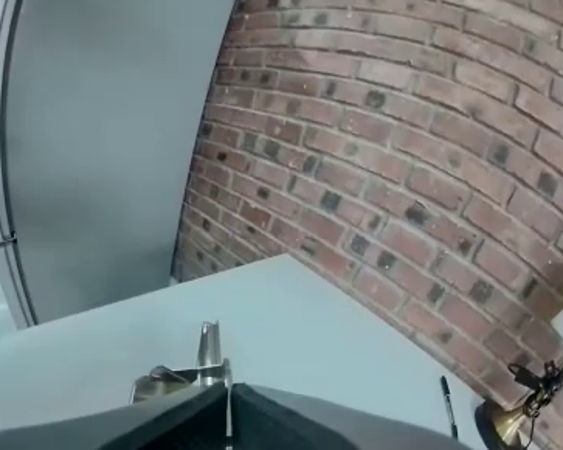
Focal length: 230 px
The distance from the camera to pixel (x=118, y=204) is 20.6 in.
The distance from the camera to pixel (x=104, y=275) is 21.8 in.
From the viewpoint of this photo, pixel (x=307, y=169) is 22.3 in away.
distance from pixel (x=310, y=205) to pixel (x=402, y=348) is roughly 14.5 in
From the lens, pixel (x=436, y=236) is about 17.1 in away.
